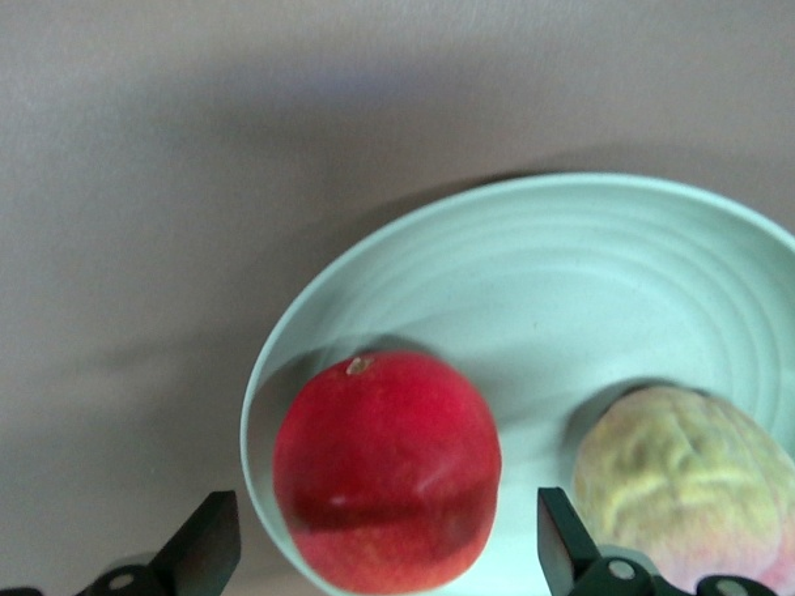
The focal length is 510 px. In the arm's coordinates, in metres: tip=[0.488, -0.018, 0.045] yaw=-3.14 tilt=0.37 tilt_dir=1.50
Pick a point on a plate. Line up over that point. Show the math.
Plate: at (565, 288)
Spot straight below the gripper: (388, 499)
Error right in the picture ≈ 0.061 m
Error up in the picture ≈ 0.053 m
Picture right, in the arm's axes = (cos(yaw), sin(yaw)) = (cos(-3.14), sin(-3.14)) = (-1.000, -0.002)
Picture up, in the arm's axes = (-sin(yaw), cos(yaw)) = (0.002, -1.000)
Move = error right × picture right + error up × picture up = 0.061 × (-1.000, -0.002) + 0.053 × (0.002, -1.000) = (-0.061, -0.053) m
Goal = tip + move = (0.488, -0.018) + (-0.061, -0.053) = (0.427, -0.071) m
Length of the move = √((-0.061)² + (-0.053)²) = 0.081 m
Lined up before the move (within 0.02 m)? 0.081 ≥ 0.02, so no
